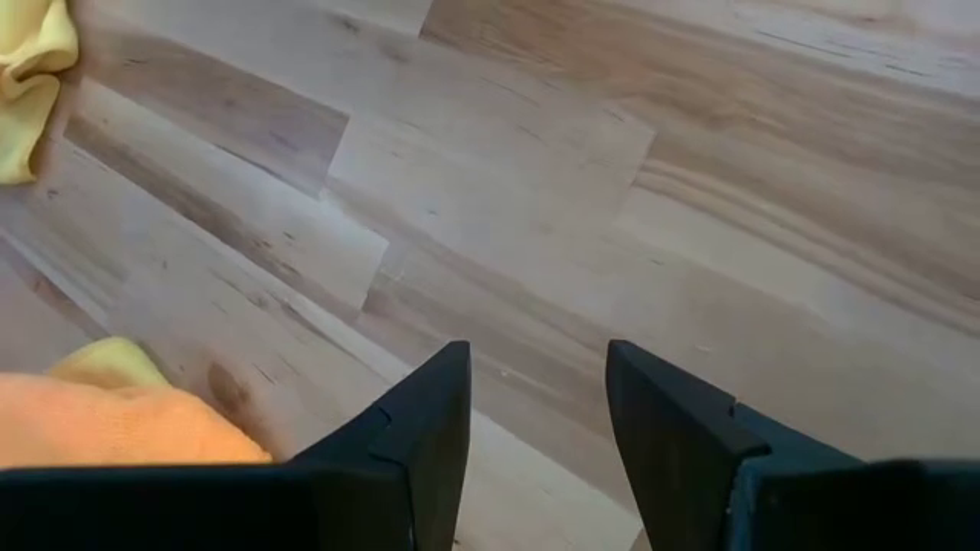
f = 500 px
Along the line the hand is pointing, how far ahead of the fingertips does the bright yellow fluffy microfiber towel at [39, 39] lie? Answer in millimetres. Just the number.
260
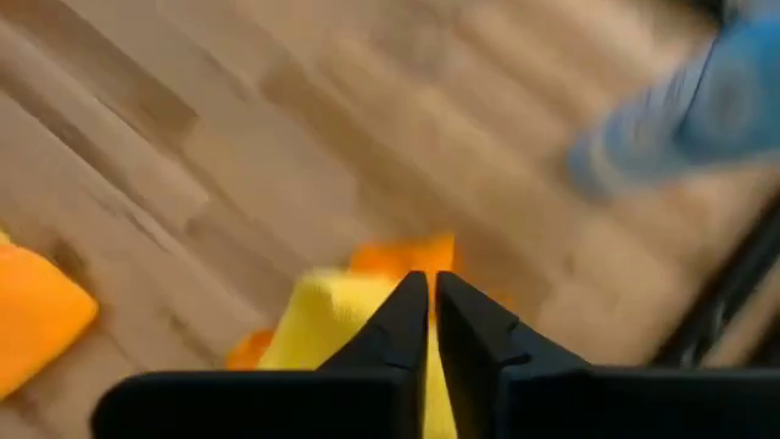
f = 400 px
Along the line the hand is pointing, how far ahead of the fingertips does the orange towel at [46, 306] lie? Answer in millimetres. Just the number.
146
